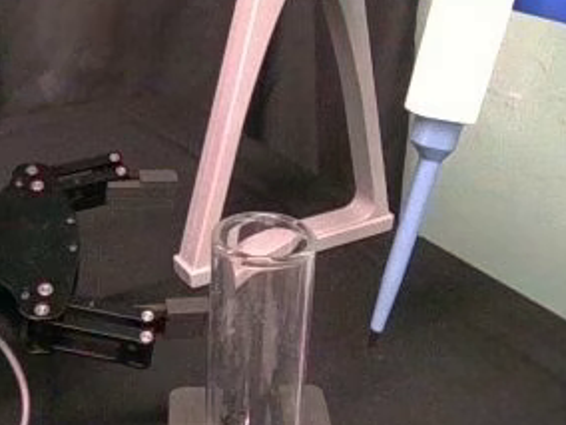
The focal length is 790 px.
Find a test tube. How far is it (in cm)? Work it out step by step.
Pixel: (264, 260)
Opposite edges: (207, 389), (299, 393)
Apparent size = √((299 - 207)² + (393 - 389)²) = 92 px
Physical size ≈ 1.6 cm
Distance from the camera = focal length · physical size / apparent size = 790 · 1.6 / 92 = 13.7 cm
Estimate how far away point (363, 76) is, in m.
0.519
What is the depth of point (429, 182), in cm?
33.2
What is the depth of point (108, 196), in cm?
38.4
